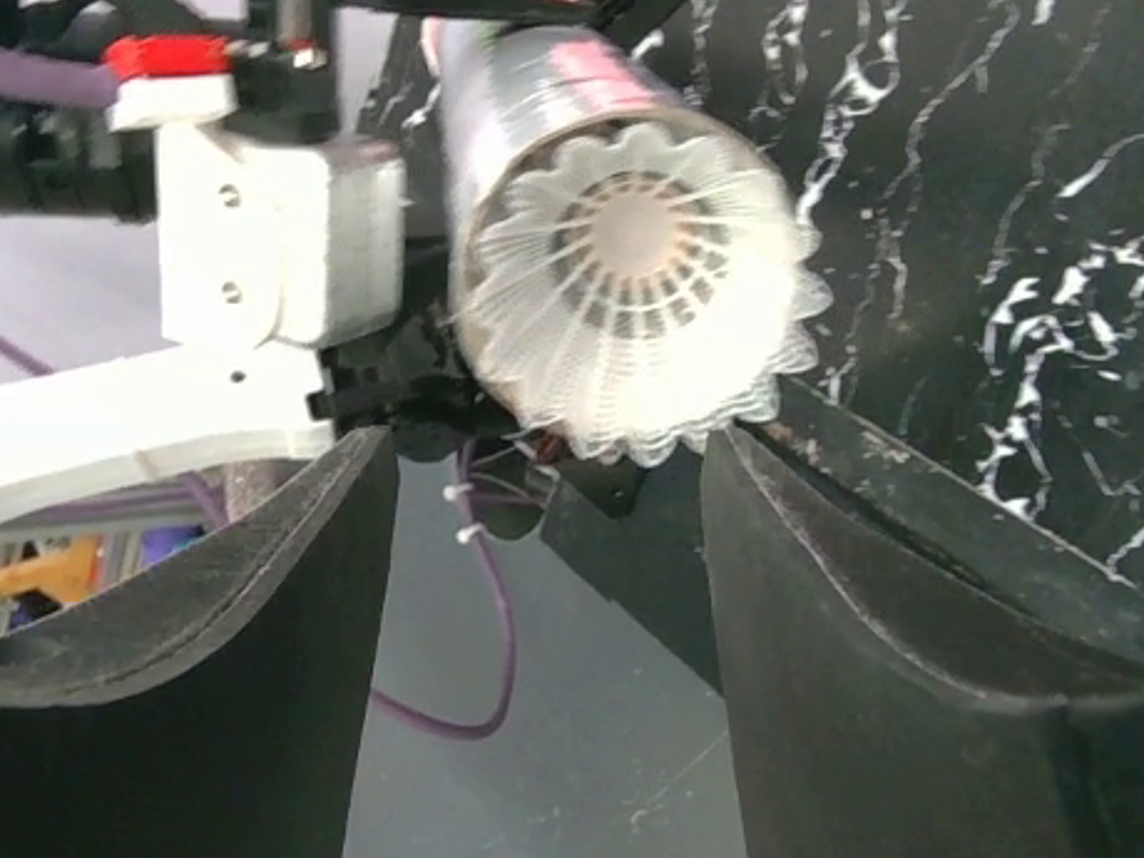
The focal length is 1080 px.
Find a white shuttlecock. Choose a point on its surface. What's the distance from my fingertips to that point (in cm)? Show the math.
Where the fingertips would meet: pixel (546, 459), depth ~ 14.9 cm
White shuttlecock: pixel (640, 297), depth ~ 22.0 cm
Ahead = object depth - fingertip depth = 22.0 - 14.9 = 7.1 cm
Right of the fingertips ~ 1.8 cm
Down from the fingertips ~ -2.3 cm
Straight-line distance = sqrt(ahead**2 + right**2 + down**2) = sqrt(7.1**2 + 1.8**2 + (-2.3)**2) = 7.7 cm
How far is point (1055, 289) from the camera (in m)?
0.40
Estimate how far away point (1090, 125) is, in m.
0.39
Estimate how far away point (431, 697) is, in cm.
68.9
